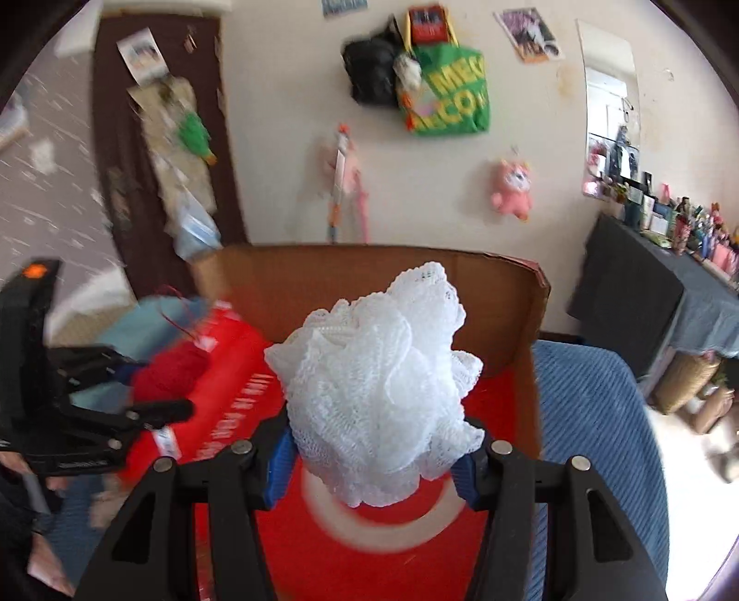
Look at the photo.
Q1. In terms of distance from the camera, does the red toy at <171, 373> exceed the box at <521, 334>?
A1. no

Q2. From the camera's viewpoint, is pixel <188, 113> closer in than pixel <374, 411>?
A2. no

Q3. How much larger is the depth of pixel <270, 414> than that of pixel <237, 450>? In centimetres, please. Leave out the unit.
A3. 19.1

